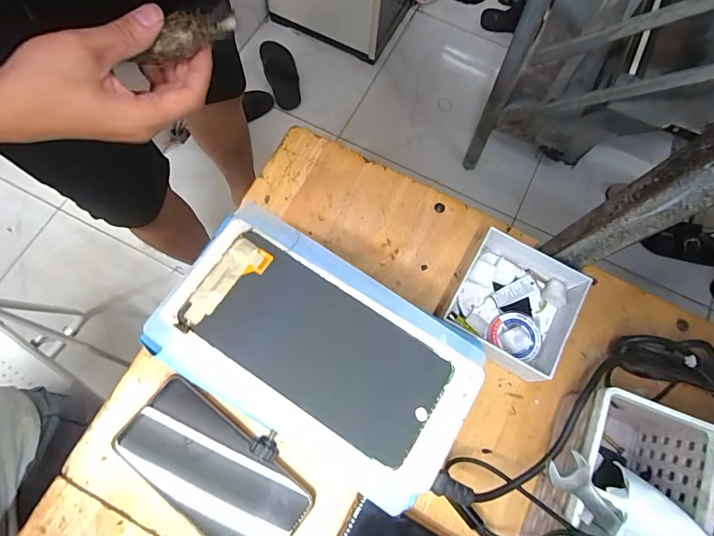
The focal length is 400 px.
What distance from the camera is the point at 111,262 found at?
1.097m

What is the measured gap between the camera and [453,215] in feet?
1.387

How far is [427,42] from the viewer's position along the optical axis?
1.365 metres

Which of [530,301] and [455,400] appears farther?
[530,301]

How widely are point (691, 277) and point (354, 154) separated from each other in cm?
119.3

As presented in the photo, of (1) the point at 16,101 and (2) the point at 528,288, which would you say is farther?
(2) the point at 528,288

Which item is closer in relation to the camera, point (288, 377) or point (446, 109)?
point (288, 377)

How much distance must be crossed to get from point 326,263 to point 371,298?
3.7 cm

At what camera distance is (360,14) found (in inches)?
45.20

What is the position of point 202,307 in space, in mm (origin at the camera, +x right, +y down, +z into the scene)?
(-95, 24, 248)

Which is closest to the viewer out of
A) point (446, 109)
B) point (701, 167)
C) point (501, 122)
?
point (701, 167)

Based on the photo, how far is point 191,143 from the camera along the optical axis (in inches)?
48.25

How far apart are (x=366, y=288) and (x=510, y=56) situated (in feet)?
2.661

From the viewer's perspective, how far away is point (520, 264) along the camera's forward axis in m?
0.397

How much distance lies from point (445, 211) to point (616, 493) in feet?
0.900

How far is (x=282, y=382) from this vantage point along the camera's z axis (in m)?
0.240

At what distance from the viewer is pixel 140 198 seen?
663mm

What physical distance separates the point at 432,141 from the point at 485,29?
455 millimetres

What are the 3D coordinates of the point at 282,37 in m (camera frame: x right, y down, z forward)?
(-0.235, -0.729, 1.273)

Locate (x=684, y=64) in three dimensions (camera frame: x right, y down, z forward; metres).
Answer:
(0.689, -0.429, 0.846)

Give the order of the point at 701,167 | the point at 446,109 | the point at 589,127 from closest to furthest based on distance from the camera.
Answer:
the point at 701,167 < the point at 589,127 < the point at 446,109

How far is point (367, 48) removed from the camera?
1219mm

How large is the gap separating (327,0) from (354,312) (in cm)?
120.0
